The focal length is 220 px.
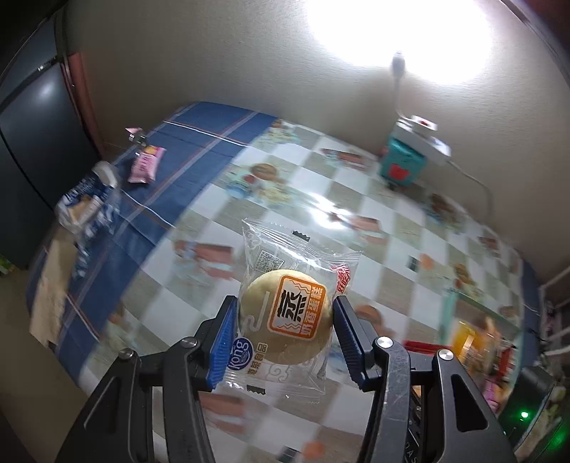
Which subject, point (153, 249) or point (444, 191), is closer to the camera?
point (153, 249)

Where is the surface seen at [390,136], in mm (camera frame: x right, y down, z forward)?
(232, -235, 395)

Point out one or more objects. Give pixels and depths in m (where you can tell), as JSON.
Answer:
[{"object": "teal box", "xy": [403, 166], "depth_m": 0.360}, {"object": "clear wrapper", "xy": [285, 313]}, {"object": "pink snack packet", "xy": [146, 165], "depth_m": 0.325}, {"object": "blue cloth", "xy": [192, 142], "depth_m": 0.407}, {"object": "blue-white bag", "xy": [89, 199]}, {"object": "checked tablecloth", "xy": [356, 199], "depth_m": 0.368}]

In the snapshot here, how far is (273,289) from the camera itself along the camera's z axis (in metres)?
0.104

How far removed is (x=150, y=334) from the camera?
0.227m

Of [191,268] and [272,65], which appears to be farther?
[272,65]

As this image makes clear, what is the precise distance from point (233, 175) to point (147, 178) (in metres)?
0.165

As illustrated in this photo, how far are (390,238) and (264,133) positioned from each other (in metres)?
0.336

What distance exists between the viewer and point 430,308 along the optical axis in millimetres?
281

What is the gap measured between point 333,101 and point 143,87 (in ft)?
2.285

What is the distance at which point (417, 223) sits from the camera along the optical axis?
36.0 cm

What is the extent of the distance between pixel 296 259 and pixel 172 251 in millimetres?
233

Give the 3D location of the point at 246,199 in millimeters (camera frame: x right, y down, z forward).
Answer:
(-60, -72, 342)

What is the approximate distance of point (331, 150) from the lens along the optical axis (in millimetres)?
431

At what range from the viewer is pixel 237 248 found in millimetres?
300

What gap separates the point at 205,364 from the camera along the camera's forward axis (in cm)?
6.7

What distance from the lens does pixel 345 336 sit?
0.295ft
